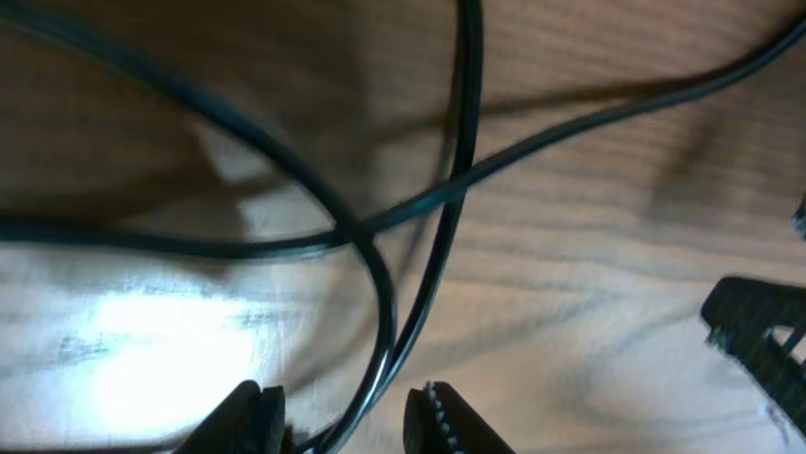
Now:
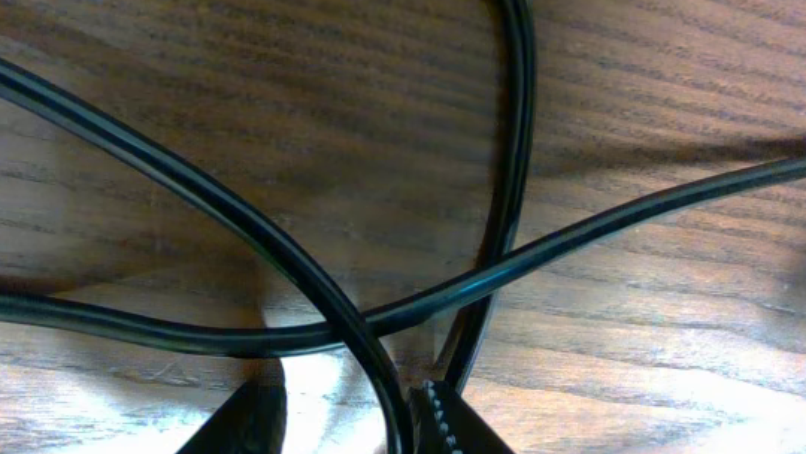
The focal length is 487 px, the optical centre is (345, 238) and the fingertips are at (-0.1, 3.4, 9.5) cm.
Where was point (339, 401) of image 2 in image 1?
[325, 300]
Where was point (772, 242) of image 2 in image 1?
[640, 161]
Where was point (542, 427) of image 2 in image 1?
[479, 314]
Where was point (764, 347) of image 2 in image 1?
[635, 241]
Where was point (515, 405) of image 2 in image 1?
[458, 297]
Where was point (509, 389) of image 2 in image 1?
[453, 284]
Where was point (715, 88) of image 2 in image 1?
[602, 44]
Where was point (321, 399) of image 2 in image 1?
[310, 300]
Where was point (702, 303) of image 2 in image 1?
[592, 210]
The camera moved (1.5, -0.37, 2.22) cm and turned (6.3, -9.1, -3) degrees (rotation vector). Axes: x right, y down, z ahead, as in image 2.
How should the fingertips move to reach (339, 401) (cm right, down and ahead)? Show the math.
In image 1: (325, 300)
Lens distortion: small
Without the rotation = (325, 300) rotated by (-6.3, 9.1, 3) degrees = (398, 357)
Shift in x = 398 − 339 = 59 px
Pixels from centre = 398 − 345 = 53 px
Depth = (focal length × move right − pixels from centre × move ahead) ÷ shift = (487 × 1.5 − 53 × 2.22) ÷ 59 = (730.5 − 117.66) ÷ 59 = 612.84 ÷ 59 = 10.4 cm
Right of the camera = (x − centre x) × depth ÷ focal length = (339 − 345) × 10.4 ÷ 487 = -0.1 cm
Down from the camera = (y − centre y) × depth ÷ focal length = (401 − 238) × 10.4 ÷ 487 = 3.5 cm
From the fingertips = (right, down, depth) − fingertips = (-0.1, 3.5, 10.4) − (-0.1, 3.4, 9.5) = (0.0, 0.1, 0.9) cm
Between the fingers? maybe
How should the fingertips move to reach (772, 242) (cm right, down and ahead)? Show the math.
In image 1: (640, 161)
Lens distortion: small, but there's too little parallax to triangulate reliably
Depth by eye ≈ 10.8 cm
Right of the camera = (x − centre x) × depth ÷ focal length = (772 − 345) × 10.8 ÷ 487 = 9.5 cm
Down from the camera = (y − centre y) × depth ÷ focal length = (242 − 238) × 10.8 ÷ 487 = 0.1 cm
From the fingertips = (right, down, depth) − fingertips = (9.5, 0.1, 10.8) − (-0.1, 3.4, 9.5) = (9.6, -3.3, 1.3) cm
Between the fingers? no
